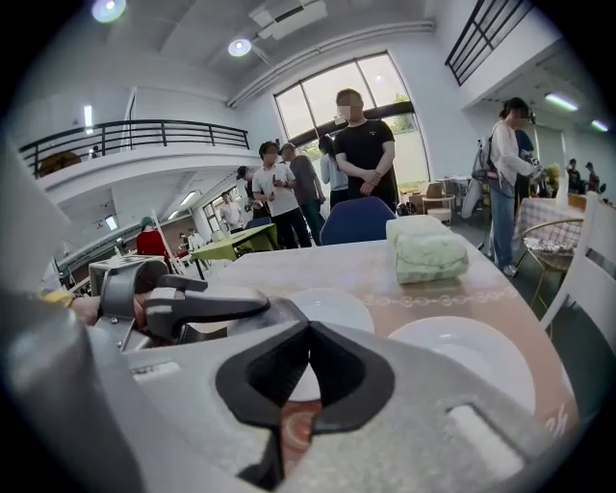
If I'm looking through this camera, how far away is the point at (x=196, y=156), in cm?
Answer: 242
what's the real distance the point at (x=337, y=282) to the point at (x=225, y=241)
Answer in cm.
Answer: 147
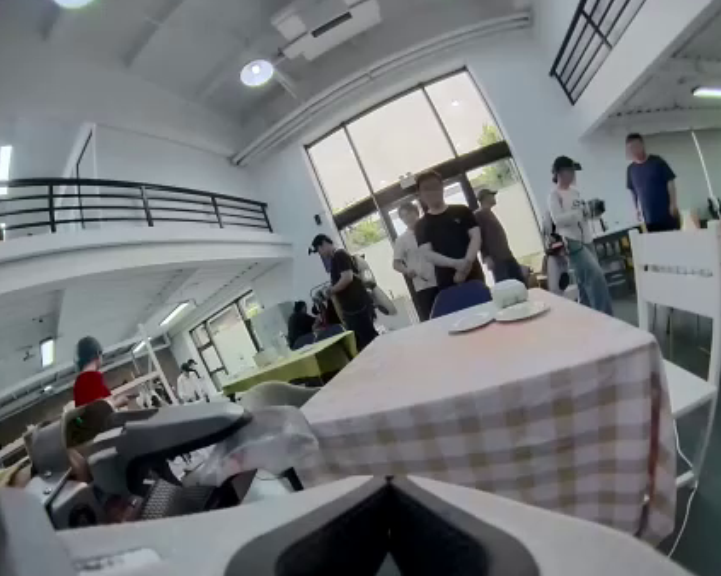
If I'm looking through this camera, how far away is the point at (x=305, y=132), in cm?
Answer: 481
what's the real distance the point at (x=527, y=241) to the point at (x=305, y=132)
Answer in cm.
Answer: 450
